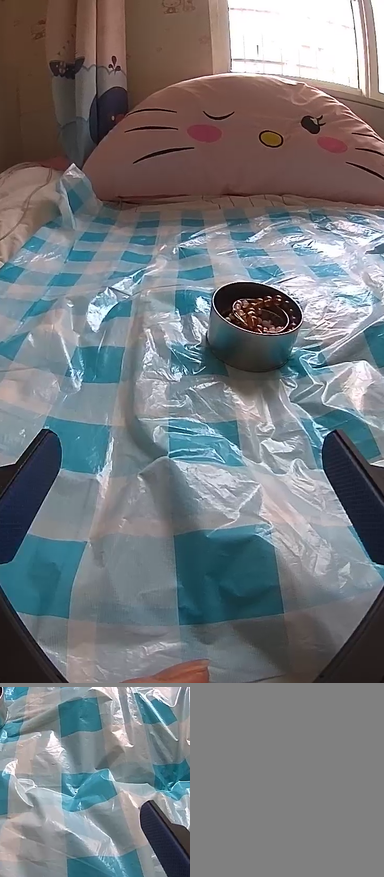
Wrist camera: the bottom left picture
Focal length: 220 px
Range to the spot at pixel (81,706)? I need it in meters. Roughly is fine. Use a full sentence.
The camera sees the spot at pixel (81,706) at a depth of 0.28 m.
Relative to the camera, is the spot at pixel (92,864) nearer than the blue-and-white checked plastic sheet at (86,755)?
Yes
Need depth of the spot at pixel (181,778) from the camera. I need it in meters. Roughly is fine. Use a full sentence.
From the lens, the spot at pixel (181,778) is about 0.25 m away.
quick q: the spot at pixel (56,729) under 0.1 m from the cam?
No
